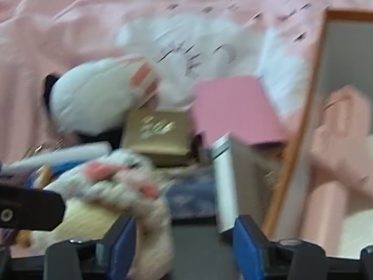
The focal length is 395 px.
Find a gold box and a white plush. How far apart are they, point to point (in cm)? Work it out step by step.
Gold box: pixel (158, 130), depth ≈ 35.3 cm
White plush: pixel (98, 102), depth ≈ 36.3 cm
Gap across the image ≈ 6.3 cm
Depth gap = 36.3 - 35.3 = 1.0 cm
Distance = √(gap across the image² + depth gap²) = √(6.3² + 1.0²) = 6.4 cm
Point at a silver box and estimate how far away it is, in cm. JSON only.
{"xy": [228, 181], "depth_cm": 28.5}
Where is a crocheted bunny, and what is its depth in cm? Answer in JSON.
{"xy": [114, 181], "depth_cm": 21.4}
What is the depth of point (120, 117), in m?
0.372
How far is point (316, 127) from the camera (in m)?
0.270
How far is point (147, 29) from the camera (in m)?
0.482
